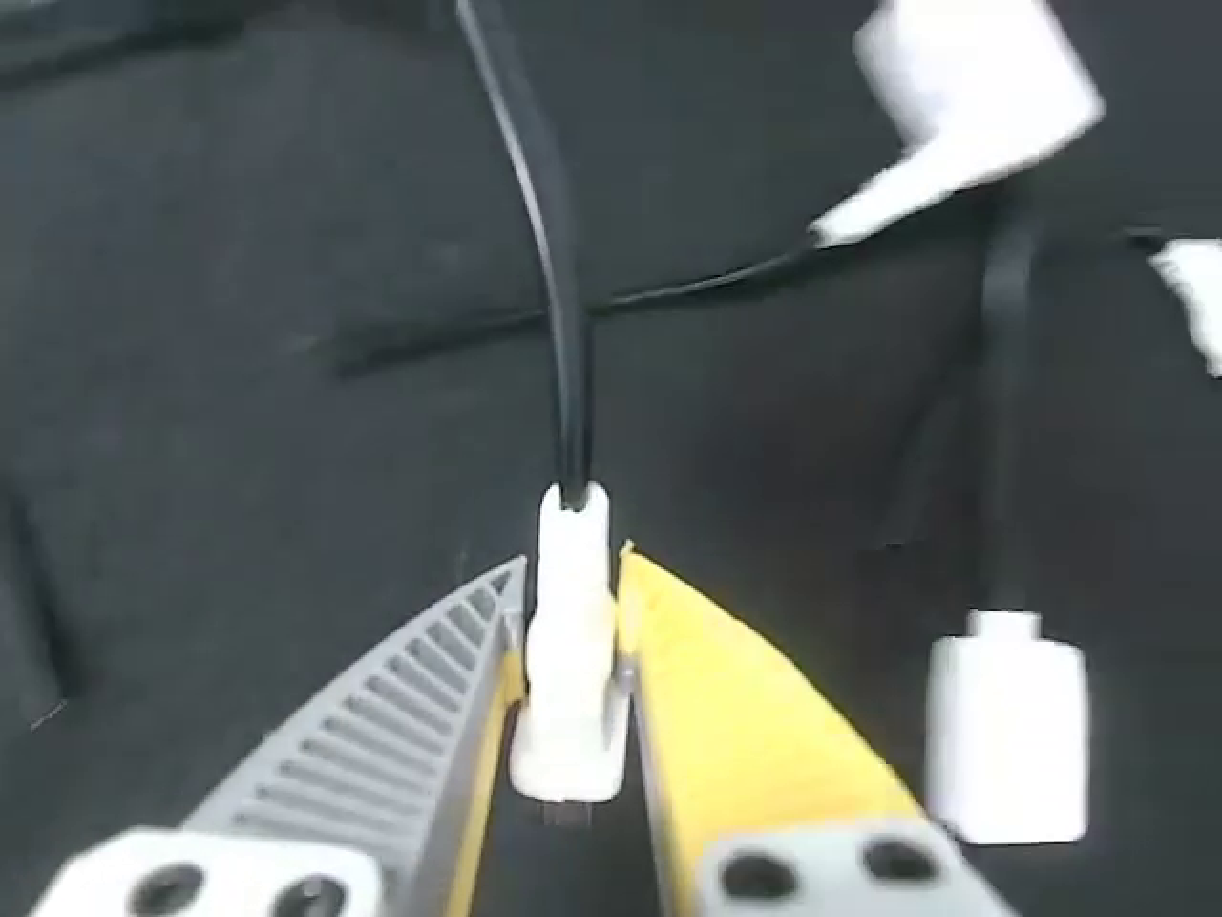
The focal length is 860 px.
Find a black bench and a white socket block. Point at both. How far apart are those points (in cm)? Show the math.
Black bench: pixel (228, 383), depth ≈ 20.5 cm
White socket block: pixel (1007, 734), depth ≈ 21.3 cm
Difference in the image plane ≈ 20.6 cm
Depth difference = 21.3 - 20.5 = 0.8 cm
Total distance = sqrt(difference in the image plane^2 + depth difference^2) = sqrt(20.6^2 + 0.8^2) = 20.6 cm
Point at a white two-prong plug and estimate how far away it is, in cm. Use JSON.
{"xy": [568, 669], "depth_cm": 11.9}
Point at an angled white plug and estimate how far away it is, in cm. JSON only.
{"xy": [976, 86], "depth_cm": 20.5}
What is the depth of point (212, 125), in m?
0.204
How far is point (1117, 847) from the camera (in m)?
0.239
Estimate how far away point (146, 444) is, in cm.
20.2
